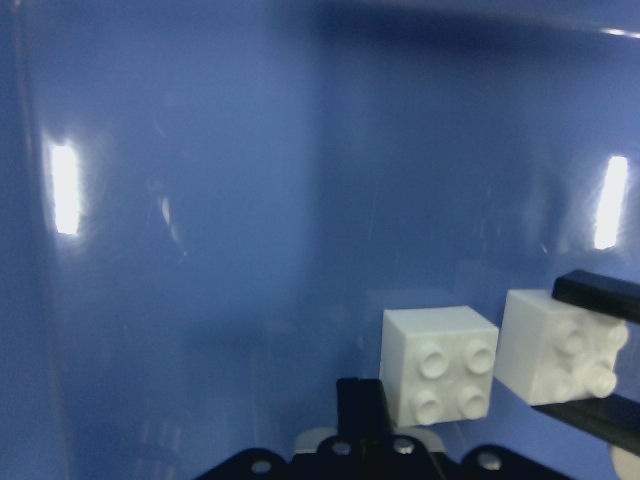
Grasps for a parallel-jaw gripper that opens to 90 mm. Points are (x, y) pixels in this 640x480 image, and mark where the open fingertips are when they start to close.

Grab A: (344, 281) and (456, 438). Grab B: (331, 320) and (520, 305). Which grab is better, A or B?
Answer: A

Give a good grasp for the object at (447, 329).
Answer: [[393, 426], [463, 281]]

